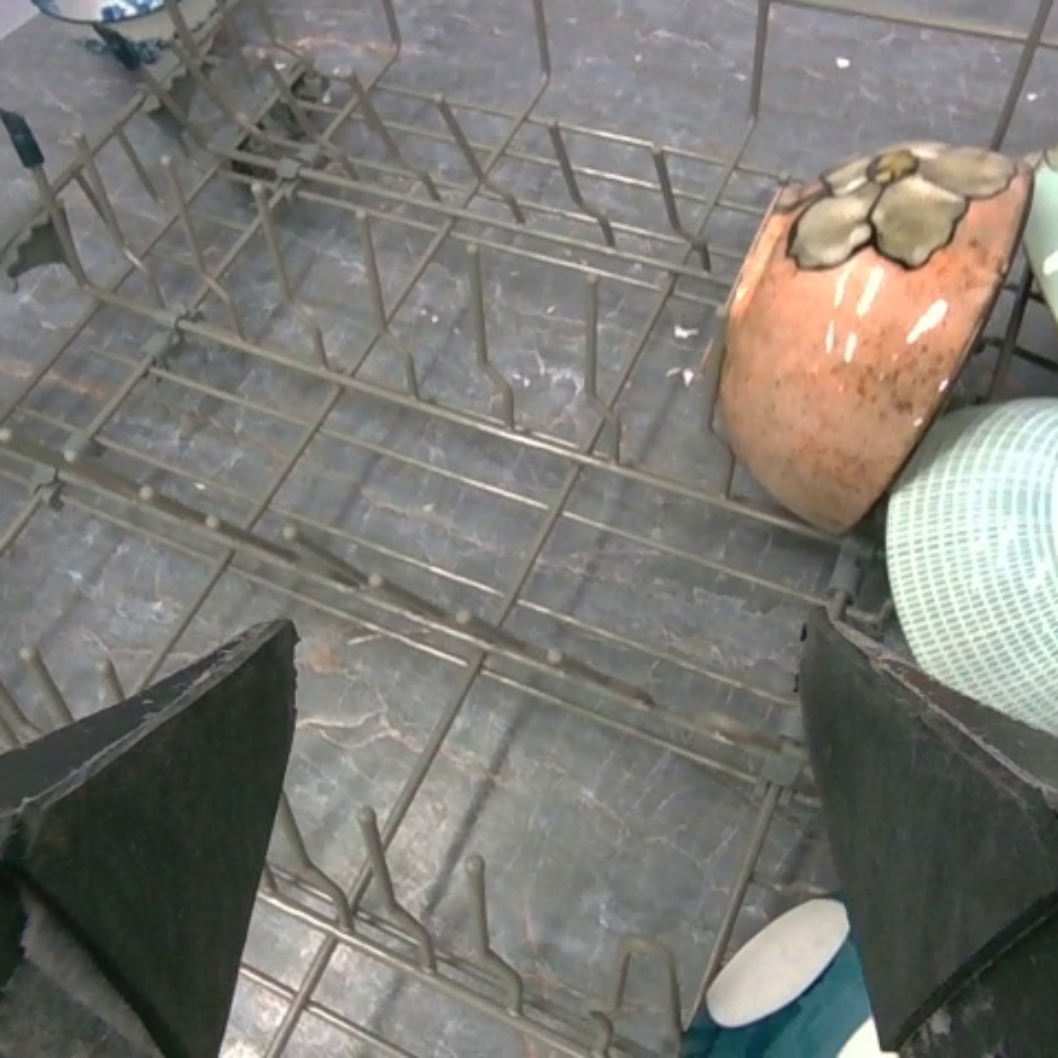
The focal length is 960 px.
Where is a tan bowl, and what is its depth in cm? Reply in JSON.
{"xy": [876, 265], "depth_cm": 25.8}
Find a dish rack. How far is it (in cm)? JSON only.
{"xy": [298, 380], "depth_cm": 44.7}
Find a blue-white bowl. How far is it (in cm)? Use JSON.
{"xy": [785, 1008], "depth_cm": 20.4}
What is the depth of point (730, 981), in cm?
22.2
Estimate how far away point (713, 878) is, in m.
0.33
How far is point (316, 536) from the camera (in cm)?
40.5
